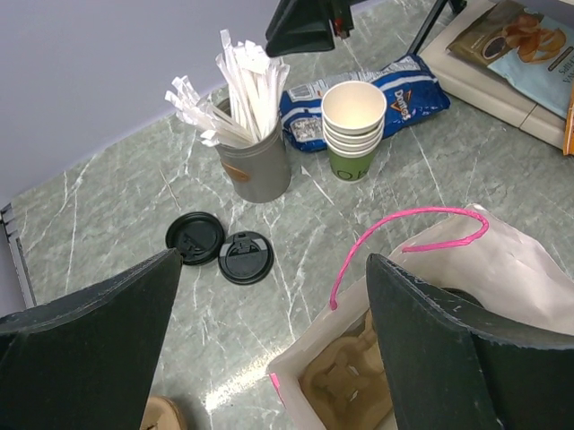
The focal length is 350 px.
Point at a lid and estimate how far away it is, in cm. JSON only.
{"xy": [246, 254], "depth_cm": 55.8}
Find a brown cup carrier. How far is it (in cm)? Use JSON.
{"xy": [343, 382], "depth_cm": 44.6}
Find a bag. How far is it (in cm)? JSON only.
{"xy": [415, 96], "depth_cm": 59.0}
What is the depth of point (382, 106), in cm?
47.6
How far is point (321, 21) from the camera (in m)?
0.366
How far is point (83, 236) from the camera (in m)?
0.624
